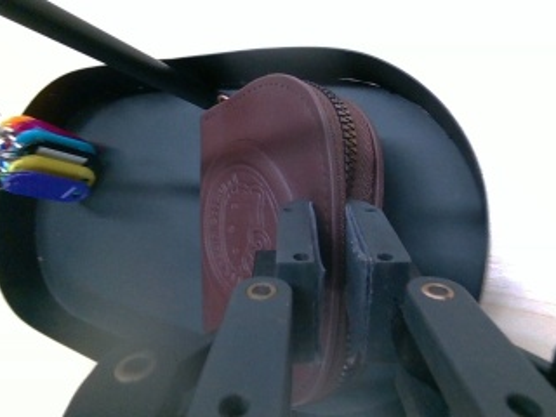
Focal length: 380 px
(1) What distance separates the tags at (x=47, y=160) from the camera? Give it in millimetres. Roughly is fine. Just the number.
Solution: 220
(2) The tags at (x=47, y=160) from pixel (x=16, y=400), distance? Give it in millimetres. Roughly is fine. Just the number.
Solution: 170
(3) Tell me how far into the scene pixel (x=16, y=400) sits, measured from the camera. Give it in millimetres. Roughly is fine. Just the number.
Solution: 263
